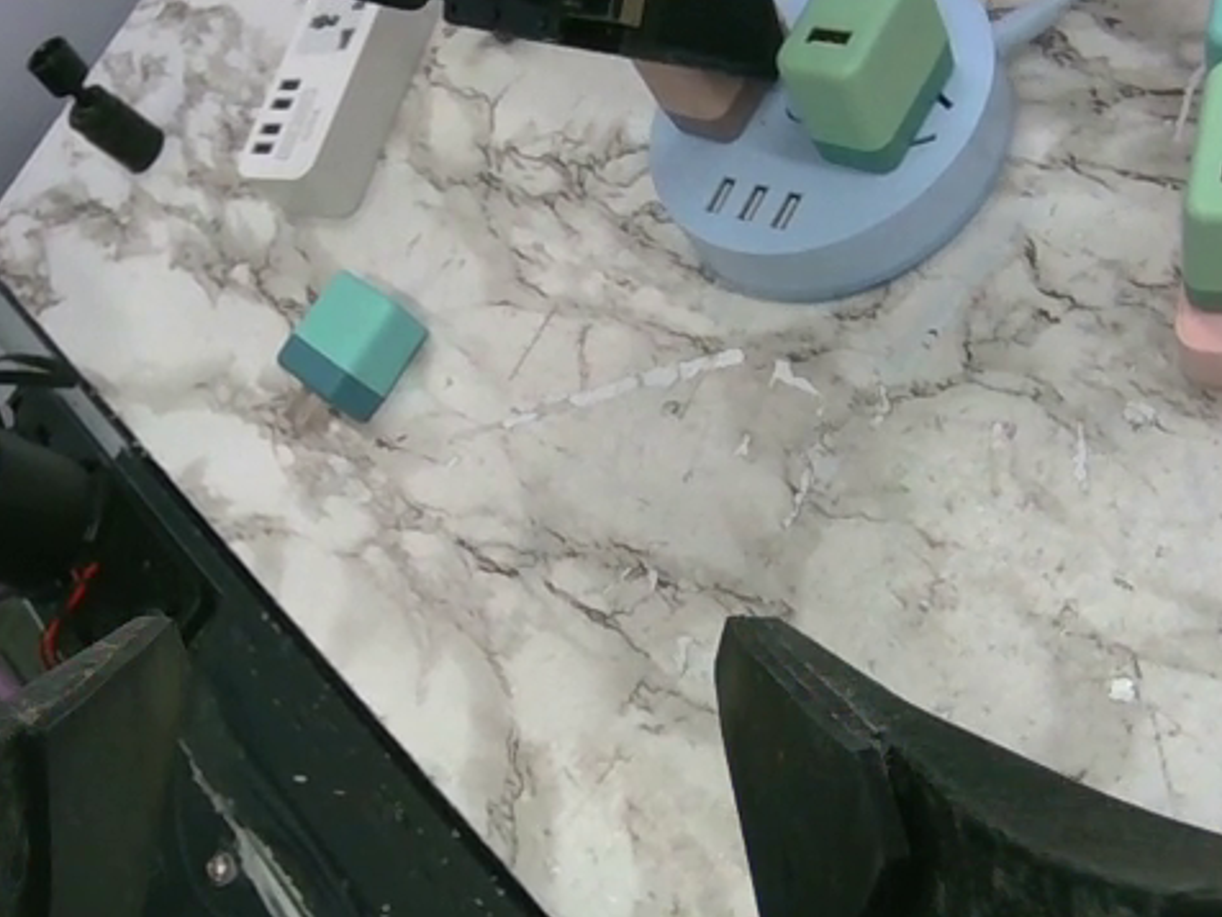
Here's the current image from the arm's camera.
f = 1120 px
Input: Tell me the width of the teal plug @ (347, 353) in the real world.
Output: 4.4 centimetres
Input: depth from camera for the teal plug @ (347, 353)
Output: 41.8 centimetres
